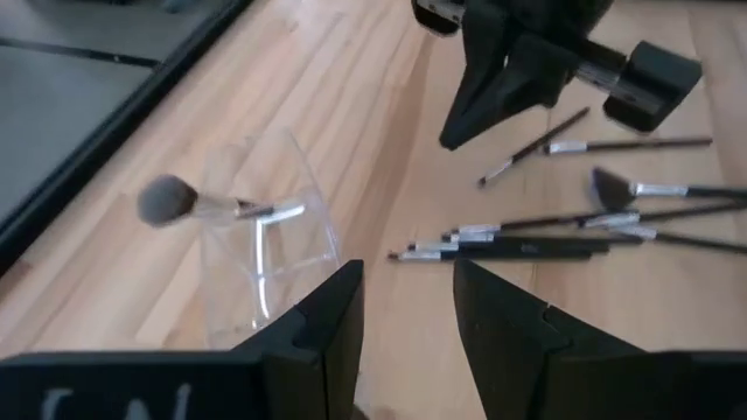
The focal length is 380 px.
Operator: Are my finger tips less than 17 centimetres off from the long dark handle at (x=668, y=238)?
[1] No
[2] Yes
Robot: [1] No
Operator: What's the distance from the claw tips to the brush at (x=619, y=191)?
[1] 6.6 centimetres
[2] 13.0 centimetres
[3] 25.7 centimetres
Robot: [3] 25.7 centimetres
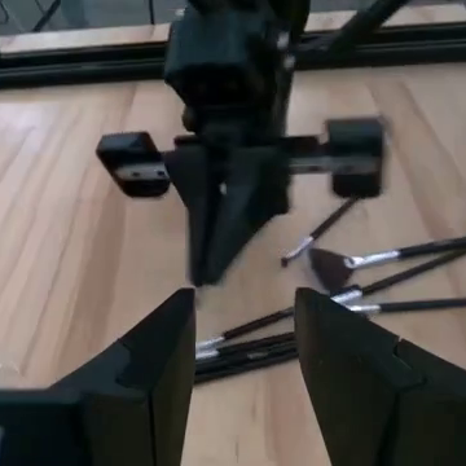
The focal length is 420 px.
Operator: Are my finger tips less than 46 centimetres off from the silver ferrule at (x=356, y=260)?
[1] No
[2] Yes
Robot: [2] Yes
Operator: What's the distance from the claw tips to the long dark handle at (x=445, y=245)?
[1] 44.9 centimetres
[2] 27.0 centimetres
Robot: [2] 27.0 centimetres
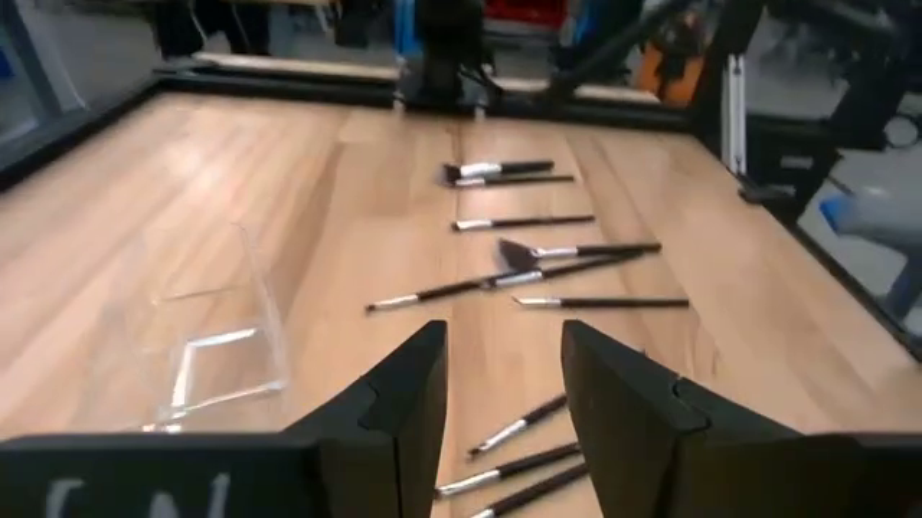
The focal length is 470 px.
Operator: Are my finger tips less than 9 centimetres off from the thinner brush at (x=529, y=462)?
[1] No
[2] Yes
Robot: [1] No
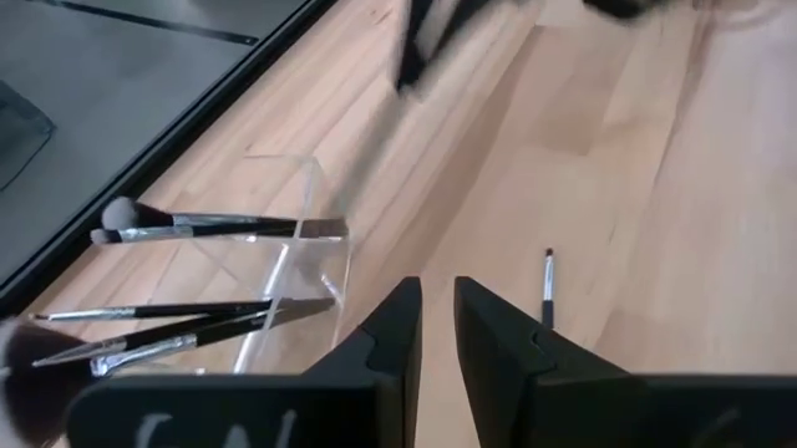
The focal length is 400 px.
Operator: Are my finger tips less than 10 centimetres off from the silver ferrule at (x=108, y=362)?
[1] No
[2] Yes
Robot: [1] No
